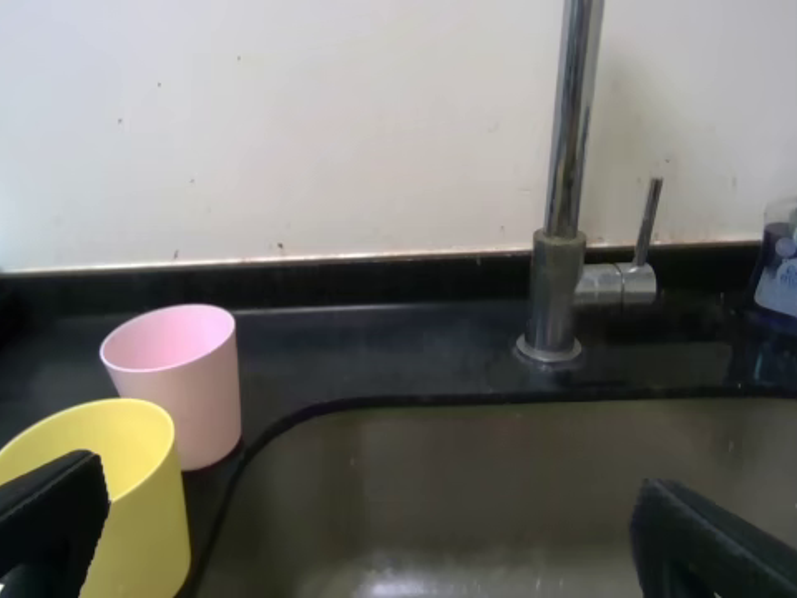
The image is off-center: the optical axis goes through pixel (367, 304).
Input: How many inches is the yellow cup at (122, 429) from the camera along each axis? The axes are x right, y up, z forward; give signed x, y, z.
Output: (-4.8, -2.4, 10.5)
